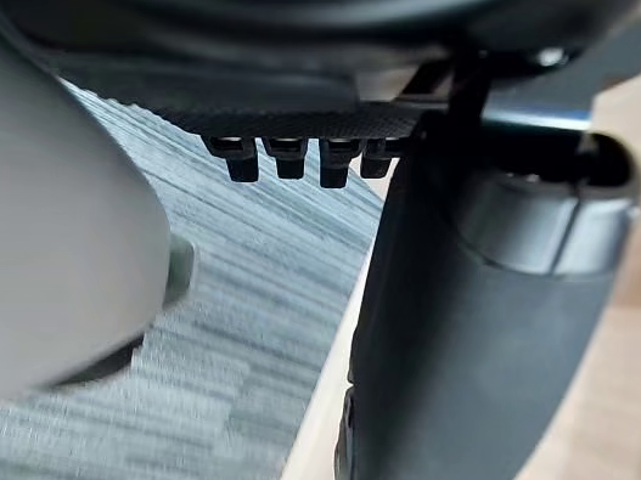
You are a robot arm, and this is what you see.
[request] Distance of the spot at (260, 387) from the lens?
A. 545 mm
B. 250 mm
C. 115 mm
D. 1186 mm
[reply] A
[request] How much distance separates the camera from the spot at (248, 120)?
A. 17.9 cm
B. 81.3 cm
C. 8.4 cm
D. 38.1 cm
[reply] C
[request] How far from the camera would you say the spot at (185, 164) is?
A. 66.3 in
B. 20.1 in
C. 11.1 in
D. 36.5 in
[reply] B
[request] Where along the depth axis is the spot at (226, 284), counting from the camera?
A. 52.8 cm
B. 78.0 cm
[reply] A
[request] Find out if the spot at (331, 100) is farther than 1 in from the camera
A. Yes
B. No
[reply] A
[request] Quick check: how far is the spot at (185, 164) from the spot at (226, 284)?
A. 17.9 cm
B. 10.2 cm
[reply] A
